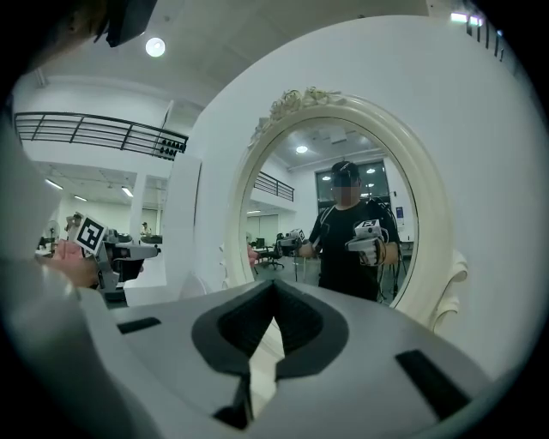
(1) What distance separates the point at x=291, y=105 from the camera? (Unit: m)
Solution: approx. 0.273 m
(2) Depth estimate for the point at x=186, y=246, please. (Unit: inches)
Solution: approx. 37.7 in
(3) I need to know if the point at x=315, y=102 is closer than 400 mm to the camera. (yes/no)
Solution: yes
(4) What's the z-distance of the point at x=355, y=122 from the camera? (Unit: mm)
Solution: approx. 204 mm
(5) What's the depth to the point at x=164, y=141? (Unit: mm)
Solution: approx. 2525 mm
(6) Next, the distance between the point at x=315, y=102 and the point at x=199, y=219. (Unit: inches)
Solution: approx. 39.8 in
